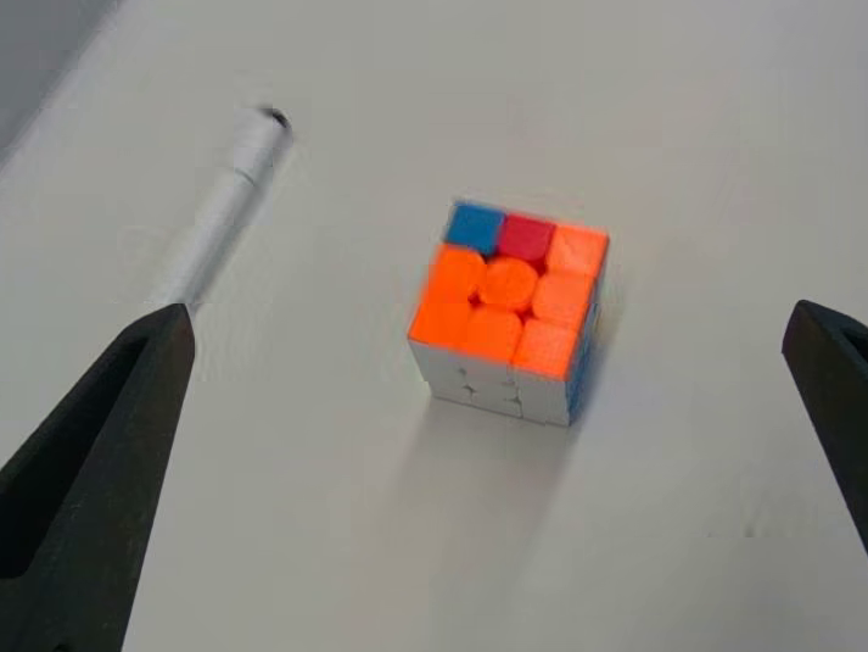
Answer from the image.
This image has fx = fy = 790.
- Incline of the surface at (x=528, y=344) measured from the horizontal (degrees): 1
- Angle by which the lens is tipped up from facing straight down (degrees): 26
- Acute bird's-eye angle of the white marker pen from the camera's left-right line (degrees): 66
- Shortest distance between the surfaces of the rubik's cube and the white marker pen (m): 0.113
